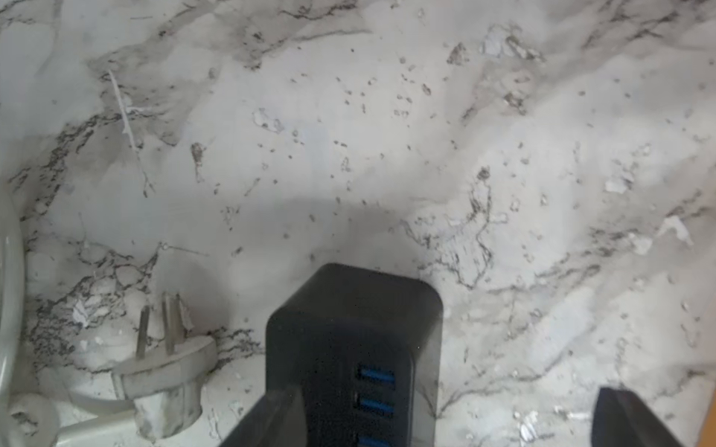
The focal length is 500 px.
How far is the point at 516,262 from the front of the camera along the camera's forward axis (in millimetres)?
160

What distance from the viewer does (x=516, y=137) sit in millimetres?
148

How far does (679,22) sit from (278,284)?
157 mm

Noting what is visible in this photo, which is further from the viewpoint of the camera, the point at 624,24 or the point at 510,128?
the point at 510,128

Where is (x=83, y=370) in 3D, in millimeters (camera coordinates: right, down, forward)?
(-117, 56, 252)

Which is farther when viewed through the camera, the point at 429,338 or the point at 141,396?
the point at 141,396

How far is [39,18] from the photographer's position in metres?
0.207

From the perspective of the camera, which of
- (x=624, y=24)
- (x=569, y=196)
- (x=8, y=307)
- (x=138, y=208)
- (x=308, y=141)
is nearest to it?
(x=624, y=24)

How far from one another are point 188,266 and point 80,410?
0.095 m

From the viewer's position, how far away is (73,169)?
0.728ft

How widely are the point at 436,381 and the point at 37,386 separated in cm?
19.3

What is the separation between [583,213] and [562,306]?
3.0 cm

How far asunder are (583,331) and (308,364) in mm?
86

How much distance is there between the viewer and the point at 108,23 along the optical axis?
195mm

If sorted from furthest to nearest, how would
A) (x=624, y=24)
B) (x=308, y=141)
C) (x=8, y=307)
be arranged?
(x=8, y=307), (x=308, y=141), (x=624, y=24)

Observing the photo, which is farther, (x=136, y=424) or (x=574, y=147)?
(x=136, y=424)

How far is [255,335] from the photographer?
0.209m

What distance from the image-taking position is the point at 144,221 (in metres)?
0.215

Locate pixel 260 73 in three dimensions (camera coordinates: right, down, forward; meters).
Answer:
(-0.033, -0.050, 0.176)

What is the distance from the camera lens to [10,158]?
23.4cm

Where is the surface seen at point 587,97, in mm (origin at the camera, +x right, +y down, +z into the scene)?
(68, -35, 136)

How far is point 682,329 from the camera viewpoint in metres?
0.145

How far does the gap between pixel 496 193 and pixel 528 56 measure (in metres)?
0.041
